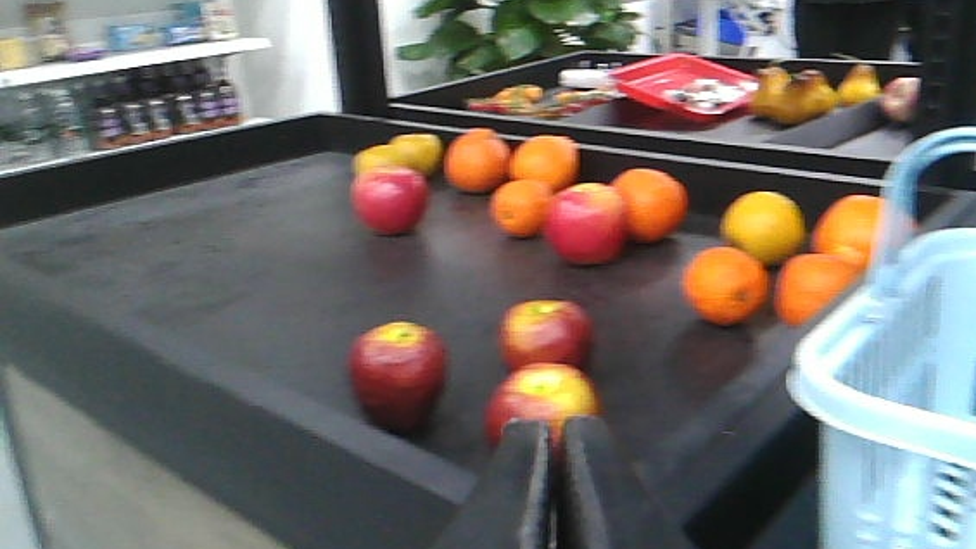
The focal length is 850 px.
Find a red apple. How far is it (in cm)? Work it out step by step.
Location: (398, 361)
Edges: (351, 377), (444, 377)
Size in the image = 444 - 351 = 93 px
Real size ≈ 6.8 cm
Distance from the camera = focal length · real size / size in the image = 850 · 6.8 / 93 = 62.2 cm
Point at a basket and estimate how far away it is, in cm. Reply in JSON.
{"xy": [950, 382], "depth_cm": 59.9}
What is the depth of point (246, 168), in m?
1.503
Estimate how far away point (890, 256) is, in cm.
48.2
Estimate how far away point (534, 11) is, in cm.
286.2
